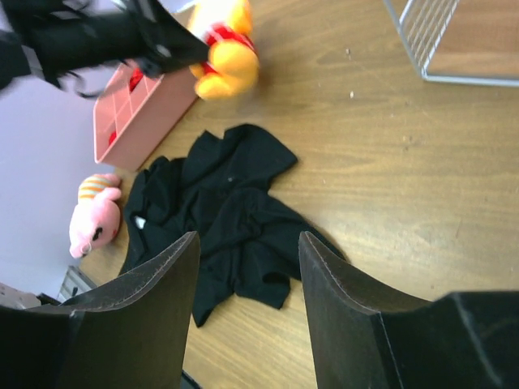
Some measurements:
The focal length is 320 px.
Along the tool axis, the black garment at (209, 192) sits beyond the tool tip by twenty-two centimetres.
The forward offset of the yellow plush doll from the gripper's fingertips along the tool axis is thirty-seven centimetres.
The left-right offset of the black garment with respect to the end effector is seven centimetres to the left.
